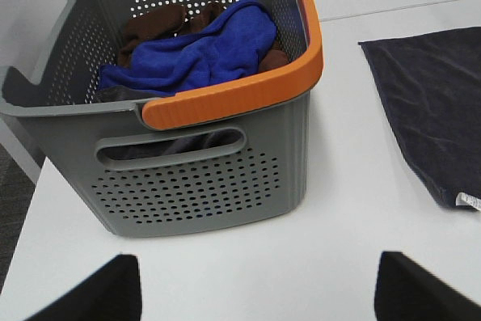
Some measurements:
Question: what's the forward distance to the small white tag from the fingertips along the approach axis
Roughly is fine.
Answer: Looking down the gripper's axis, the fingertips are behind the small white tag by 10 inches.

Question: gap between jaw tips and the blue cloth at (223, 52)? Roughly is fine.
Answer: Measured at the fingertips, my distance to the blue cloth is 17 inches.

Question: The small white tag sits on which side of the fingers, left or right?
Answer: To line up with the small white tag, the gripper must shift right.

